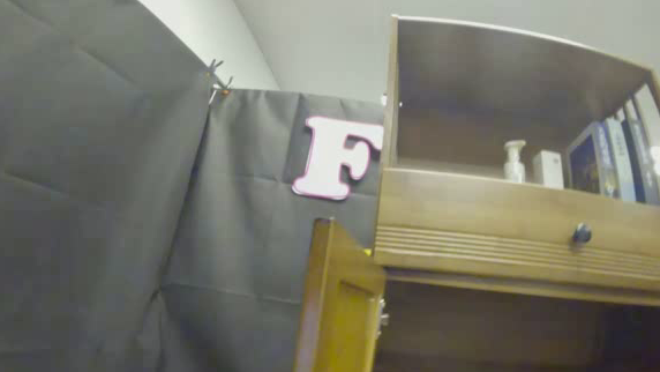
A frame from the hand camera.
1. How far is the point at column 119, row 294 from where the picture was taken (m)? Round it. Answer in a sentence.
The point at column 119, row 294 lies at roughly 0.78 meters from the camera.
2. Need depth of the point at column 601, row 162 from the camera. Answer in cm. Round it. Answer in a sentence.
The point at column 601, row 162 lies at roughly 66 centimeters from the camera.
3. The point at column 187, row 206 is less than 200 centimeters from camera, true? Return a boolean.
True
